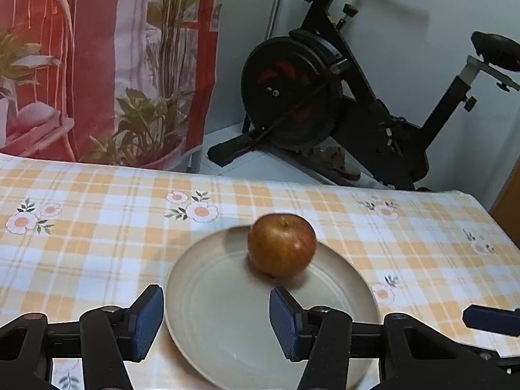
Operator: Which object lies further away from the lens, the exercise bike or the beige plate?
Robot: exercise bike
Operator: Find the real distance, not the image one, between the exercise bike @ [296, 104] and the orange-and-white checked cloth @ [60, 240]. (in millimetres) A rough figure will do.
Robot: 1184
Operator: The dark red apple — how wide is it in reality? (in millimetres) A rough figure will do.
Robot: 66
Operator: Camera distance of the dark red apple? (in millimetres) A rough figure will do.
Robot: 316
